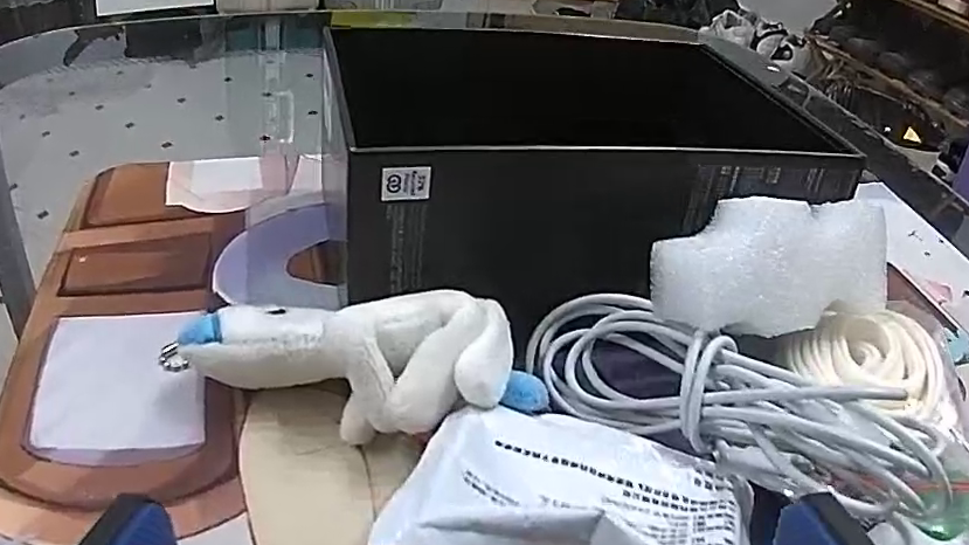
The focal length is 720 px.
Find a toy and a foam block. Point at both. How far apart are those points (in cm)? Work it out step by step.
Toy: at (413, 359), depth ≈ 18.4 cm
Foam block: at (770, 264), depth ≈ 19.2 cm
Offset in the image plane ≈ 10.3 cm
Depth offset = 19.2 − 18.4 = 0.8 cm
Total distance = √(offset in the image plane² + depth offset²) = √(10.3² + 0.8²) = 10.3 cm
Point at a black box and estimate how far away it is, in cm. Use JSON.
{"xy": [517, 168], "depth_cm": 19.5}
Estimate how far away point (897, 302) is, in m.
0.29
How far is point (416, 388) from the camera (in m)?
0.18
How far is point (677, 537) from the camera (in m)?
0.14
